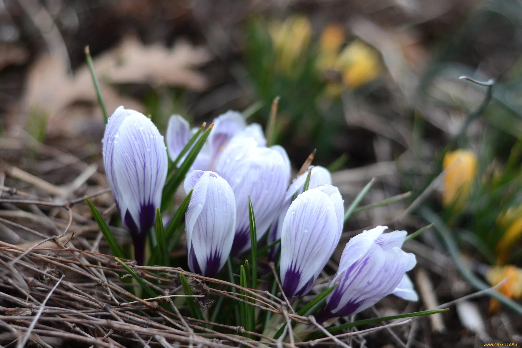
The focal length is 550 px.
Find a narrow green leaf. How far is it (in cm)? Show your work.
Position in the image: (376, 321)
Edges: (307, 337), (448, 308)
Size in pixels = sqrt((448 - 307)**2 + (337 - 308)**2) = 144 px
Actual size ~ 4.7 cm
Distance = focal length * actual size / size in pixels = 550 * 4.7 / 144 = 18.0 cm
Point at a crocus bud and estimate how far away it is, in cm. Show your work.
Position in the image: (134, 170)
Edges: (128, 111), (141, 263)
Size in pixels = sqrt((141 - 128)**2 + (263 - 111)**2) = 153 px
Actual size ~ 4.9 cm
Distance = focal length * actual size / size in pixels = 550 * 4.9 / 153 = 17.6 cm
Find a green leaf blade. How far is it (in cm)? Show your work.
Position in the image: (105, 230)
Edges: (85, 196), (121, 257)
Size in pixels = sqrt((121 - 85)**2 + (257 - 196)**2) = 71 px
Actual size ~ 2.4 cm
Distance = focal length * actual size / size in pixels = 550 * 2.4 / 71 = 18.6 cm
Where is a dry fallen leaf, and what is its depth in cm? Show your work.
Position in the image: (111, 72)
Edges: (11, 113), (210, 53)
Size in pixels = sqrt((210 - 11)**2 + (113 - 53)**2) = 208 px
Actual size ~ 12.5 cm
Distance = focal length * actual size / size in pixels = 550 * 12.5 / 208 = 33.1 cm
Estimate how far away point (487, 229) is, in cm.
26.8
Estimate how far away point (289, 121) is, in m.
0.329
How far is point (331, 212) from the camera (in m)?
0.168
